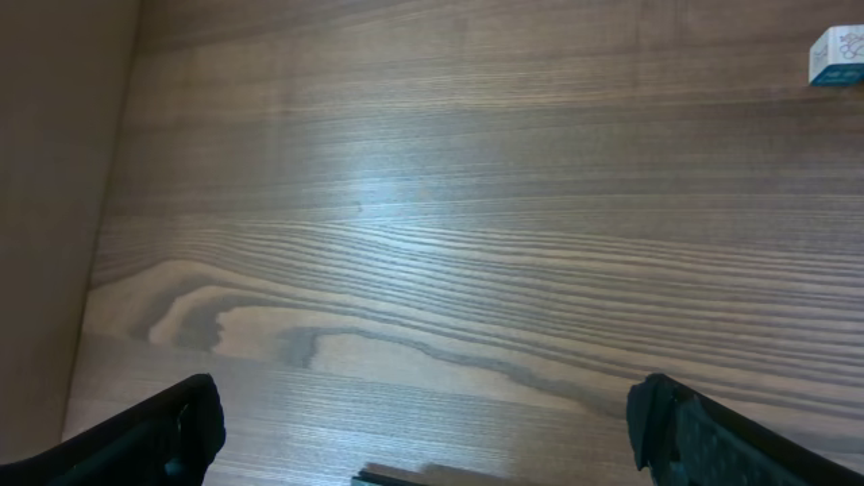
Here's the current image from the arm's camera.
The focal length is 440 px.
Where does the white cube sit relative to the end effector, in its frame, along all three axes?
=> Right: 11.9 inches, then up: 2.4 inches, then forward: 11.2 inches
